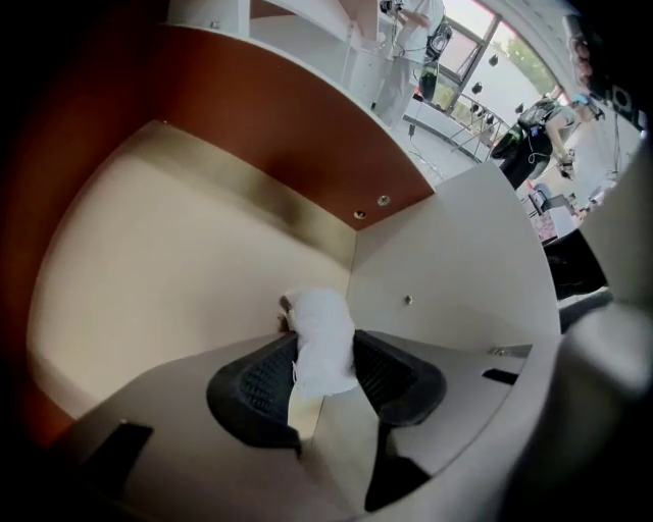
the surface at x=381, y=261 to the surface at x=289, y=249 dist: 84 millimetres
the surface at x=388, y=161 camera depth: 99 millimetres
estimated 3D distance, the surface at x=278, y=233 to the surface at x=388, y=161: 106 millimetres
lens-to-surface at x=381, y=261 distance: 138 millimetres
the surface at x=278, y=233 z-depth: 130 millimetres
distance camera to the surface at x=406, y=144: 1297 millimetres
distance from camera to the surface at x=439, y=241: 99 millimetres
